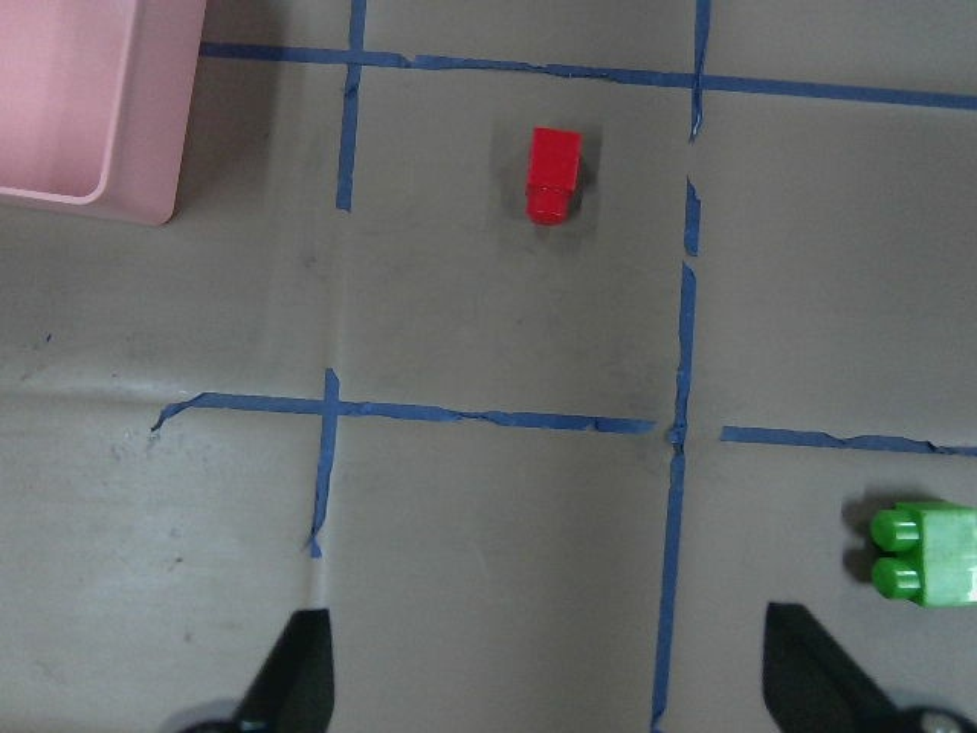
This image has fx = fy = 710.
At full length, the red block measures close to 2 inches.
